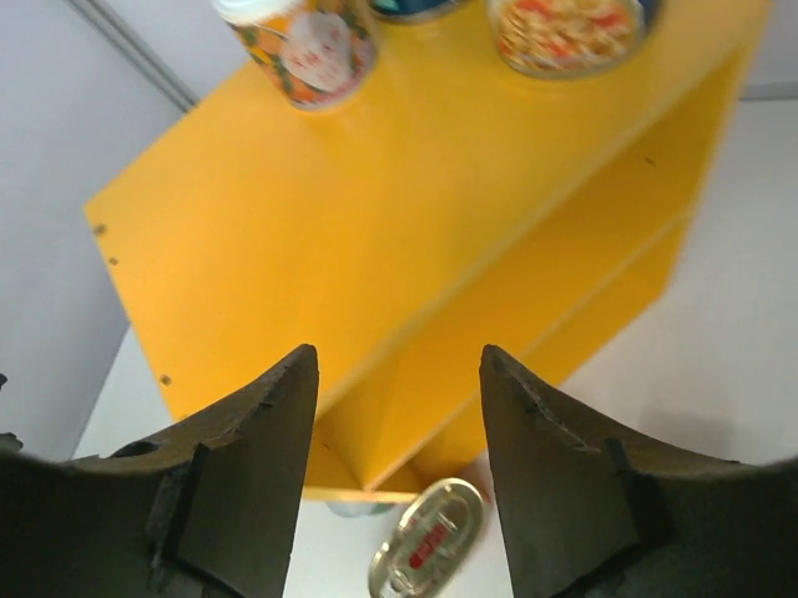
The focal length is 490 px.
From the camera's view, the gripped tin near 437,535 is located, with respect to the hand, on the right.
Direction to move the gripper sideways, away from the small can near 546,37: left.
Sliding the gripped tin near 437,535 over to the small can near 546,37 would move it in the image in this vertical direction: up.
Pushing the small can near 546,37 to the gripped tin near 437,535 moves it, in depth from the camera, farther
